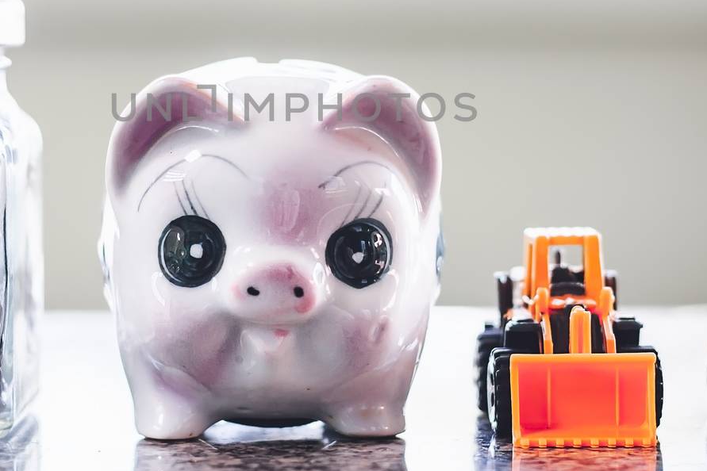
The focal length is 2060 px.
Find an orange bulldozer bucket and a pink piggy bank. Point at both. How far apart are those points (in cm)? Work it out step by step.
Orange bulldozer bucket: pixel (583, 400), depth ≈ 44.7 cm
Pink piggy bank: pixel (271, 245), depth ≈ 43.2 cm
Gap in the image plane ≈ 7.6 cm
Depth gap = 44.7 - 43.2 = 1.5 cm
Straight-line distance = √(gap in the image plane² + depth gap²) = √(7.6² + 1.5²) = 7.7 cm
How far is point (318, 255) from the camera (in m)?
0.434
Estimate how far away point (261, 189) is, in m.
0.434
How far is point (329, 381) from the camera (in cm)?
44.2
